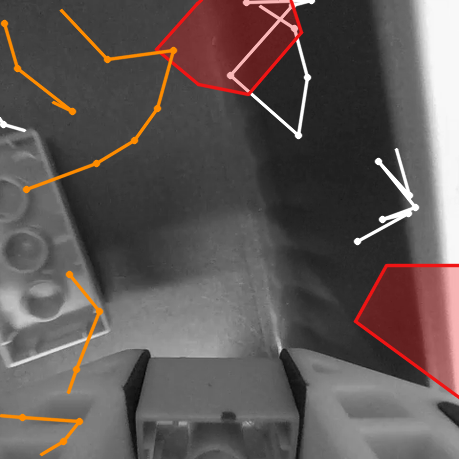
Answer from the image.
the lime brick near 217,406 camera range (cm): 7.6
